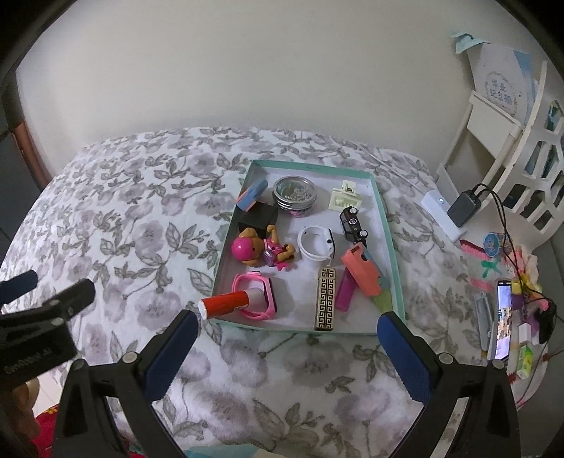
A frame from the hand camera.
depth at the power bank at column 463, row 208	30.0cm
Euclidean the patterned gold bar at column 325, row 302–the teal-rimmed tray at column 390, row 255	12.4cm
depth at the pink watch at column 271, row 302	24.0cm
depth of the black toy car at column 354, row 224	30.0cm
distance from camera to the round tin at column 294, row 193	33.0cm
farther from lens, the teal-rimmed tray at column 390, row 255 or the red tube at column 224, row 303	the teal-rimmed tray
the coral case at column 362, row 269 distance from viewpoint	25.9cm
